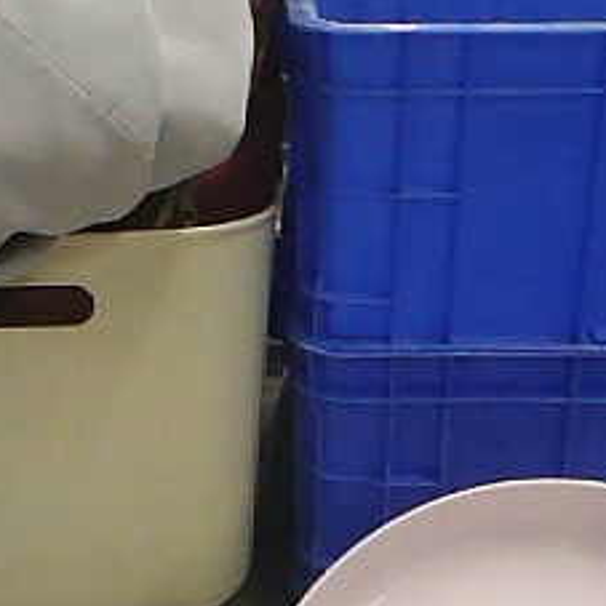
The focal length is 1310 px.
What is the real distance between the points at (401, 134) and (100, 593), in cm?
28.7
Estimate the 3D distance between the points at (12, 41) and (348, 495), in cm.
30.8
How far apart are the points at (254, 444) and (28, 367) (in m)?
0.13
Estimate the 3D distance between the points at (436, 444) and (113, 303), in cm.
18.4
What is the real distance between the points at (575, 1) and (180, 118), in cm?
44.0
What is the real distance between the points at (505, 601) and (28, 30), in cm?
28.0
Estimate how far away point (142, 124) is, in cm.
52.7
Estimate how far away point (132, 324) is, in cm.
63.2
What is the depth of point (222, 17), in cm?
56.3
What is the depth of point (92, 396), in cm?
64.7
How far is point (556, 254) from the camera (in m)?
0.64
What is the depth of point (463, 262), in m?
0.64
